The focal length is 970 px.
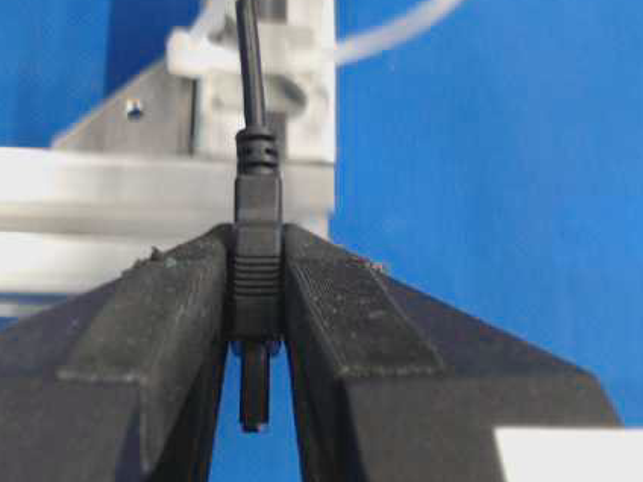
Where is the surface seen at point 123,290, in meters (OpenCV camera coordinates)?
(-0.022, 0.005, 0.105)

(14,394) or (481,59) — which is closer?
(14,394)

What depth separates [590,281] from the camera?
0.227 metres

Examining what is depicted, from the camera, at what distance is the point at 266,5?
20.3 cm

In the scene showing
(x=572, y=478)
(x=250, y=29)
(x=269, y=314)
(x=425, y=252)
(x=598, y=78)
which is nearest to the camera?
(x=572, y=478)

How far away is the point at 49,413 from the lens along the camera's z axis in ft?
0.232

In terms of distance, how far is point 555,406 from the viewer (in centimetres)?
7.3

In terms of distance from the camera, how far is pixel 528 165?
0.769ft

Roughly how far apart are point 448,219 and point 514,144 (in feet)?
0.086

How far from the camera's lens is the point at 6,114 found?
219 millimetres

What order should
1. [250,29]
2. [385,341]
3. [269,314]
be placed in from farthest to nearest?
[250,29] > [269,314] > [385,341]

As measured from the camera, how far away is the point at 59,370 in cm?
7.8

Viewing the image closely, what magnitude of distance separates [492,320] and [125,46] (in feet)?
0.354

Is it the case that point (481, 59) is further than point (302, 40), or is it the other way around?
point (481, 59)

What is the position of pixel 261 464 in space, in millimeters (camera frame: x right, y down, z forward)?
(-13, 47, 204)

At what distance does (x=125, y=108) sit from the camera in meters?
0.198

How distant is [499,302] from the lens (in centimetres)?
22.3

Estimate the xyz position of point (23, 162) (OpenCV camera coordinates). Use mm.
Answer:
(-59, -15, 186)

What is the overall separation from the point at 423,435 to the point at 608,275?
169 mm

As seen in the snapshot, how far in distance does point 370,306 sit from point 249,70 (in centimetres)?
7.5

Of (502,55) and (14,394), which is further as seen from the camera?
(502,55)

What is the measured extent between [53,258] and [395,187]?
8.4 centimetres

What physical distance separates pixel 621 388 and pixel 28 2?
0.543ft
